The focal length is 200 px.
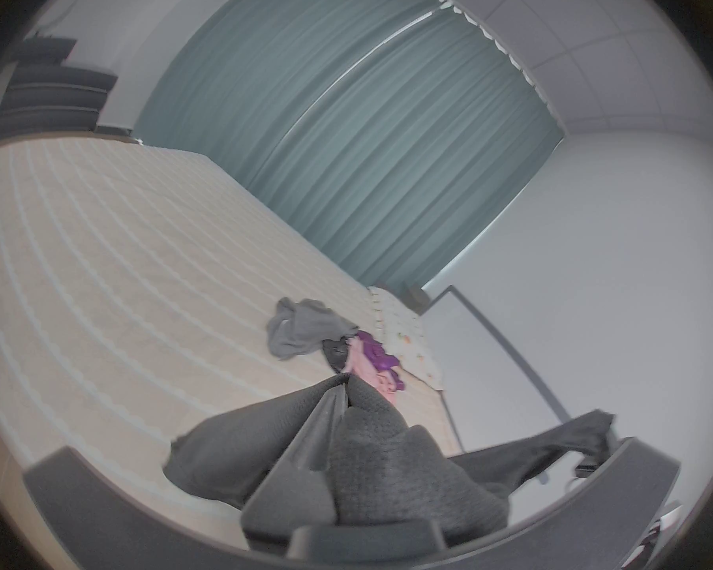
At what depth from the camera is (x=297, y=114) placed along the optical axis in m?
1.23

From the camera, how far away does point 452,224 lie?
160.7 cm

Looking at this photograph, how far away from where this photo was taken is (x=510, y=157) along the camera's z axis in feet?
4.44

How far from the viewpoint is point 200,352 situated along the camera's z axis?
32.0cm

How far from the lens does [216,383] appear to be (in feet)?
1.00

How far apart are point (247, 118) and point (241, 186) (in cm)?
69.1

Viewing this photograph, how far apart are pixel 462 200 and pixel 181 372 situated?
1.93 m

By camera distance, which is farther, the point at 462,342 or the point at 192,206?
the point at 462,342

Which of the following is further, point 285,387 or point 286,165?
point 286,165

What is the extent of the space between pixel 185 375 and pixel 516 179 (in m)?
2.36

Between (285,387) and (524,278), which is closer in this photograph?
(285,387)

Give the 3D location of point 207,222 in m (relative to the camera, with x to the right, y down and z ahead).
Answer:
(-0.531, -0.225, 0.611)

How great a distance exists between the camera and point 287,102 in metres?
1.18

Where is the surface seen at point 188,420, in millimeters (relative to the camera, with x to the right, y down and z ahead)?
(-260, 210, 222)

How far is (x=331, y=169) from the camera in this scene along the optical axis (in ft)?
4.65

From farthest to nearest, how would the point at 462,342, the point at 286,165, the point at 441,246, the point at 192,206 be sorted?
the point at 441,246
the point at 286,165
the point at 462,342
the point at 192,206

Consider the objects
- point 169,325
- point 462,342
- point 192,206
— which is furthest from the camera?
point 462,342

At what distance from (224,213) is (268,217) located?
35.9cm

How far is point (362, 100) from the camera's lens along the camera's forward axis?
1.20m

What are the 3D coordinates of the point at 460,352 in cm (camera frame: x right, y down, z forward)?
(58.4, 37.6, 103.8)

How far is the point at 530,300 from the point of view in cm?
89.7

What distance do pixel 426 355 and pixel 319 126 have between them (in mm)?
1685

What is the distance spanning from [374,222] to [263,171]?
977 millimetres
